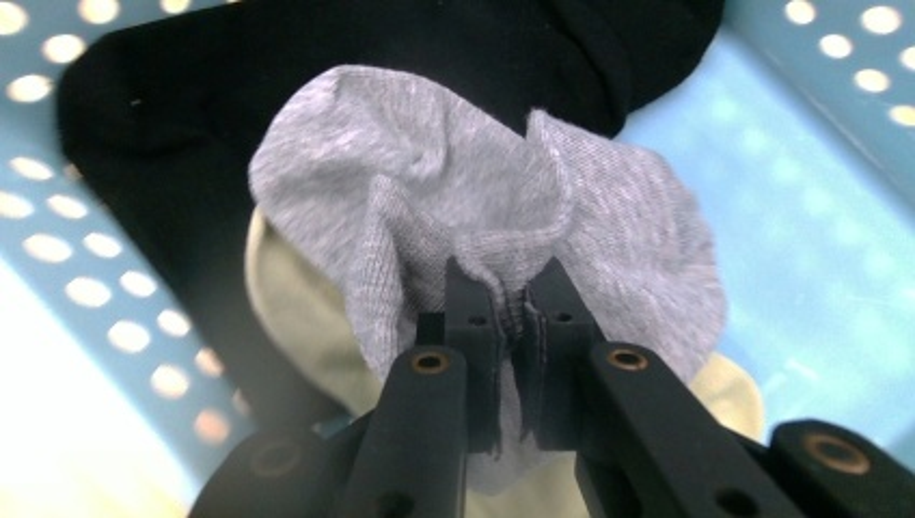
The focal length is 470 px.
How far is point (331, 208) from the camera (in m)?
0.134
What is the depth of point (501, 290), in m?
0.096
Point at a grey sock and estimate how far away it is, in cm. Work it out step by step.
Pixel: (432, 162)
Edge pixels: (272, 223), (702, 223)
Size in the image = 702 - 272 = 430 px
True size ≈ 12.6 cm
Depth = focal length · true size / size in the image = 470 · 12.6 / 430 = 13.8 cm
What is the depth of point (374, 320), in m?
0.096
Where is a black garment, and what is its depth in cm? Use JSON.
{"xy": [216, 87], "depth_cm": 16.3}
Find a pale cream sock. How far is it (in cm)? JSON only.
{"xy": [292, 314], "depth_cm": 14.4}
